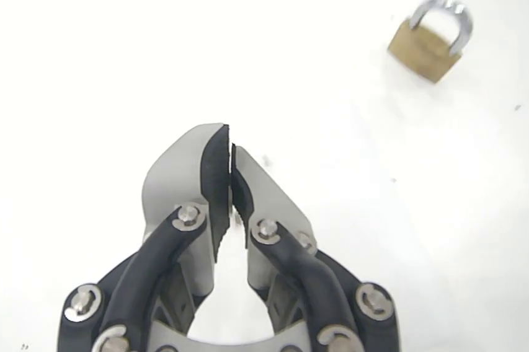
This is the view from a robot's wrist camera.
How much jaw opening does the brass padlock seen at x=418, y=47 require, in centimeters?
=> 5.4 cm
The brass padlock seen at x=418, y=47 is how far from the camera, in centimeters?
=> 20.0 cm
